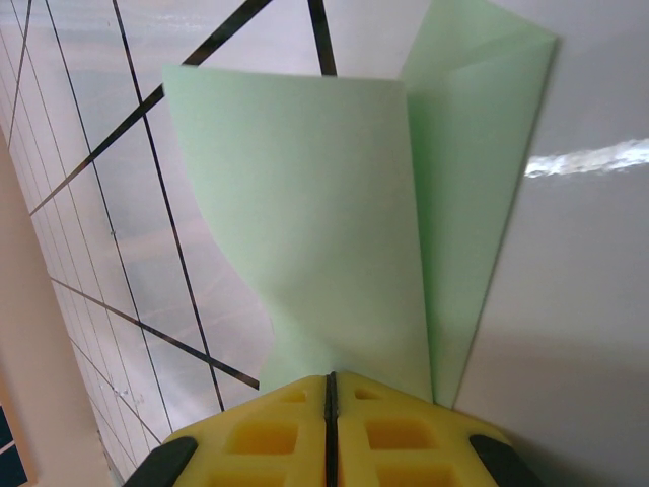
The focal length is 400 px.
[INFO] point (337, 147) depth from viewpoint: 65 millimetres
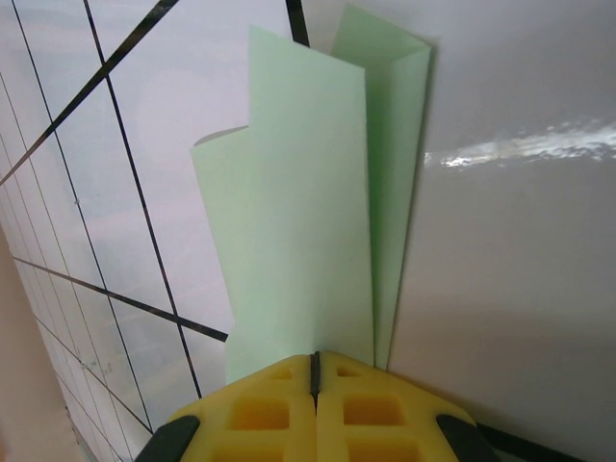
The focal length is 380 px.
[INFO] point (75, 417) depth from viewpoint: 611 millimetres
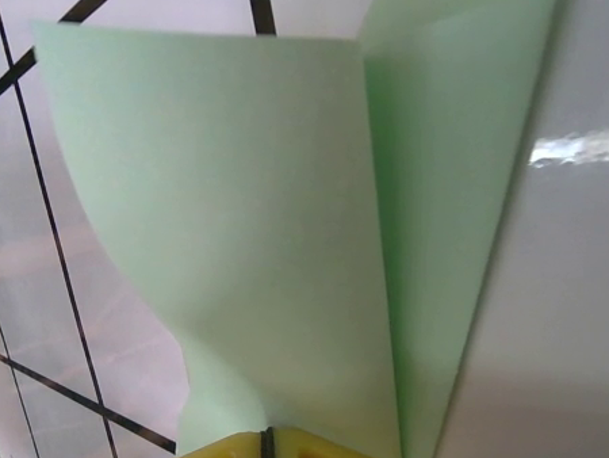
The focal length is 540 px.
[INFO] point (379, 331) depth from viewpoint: 72 millimetres
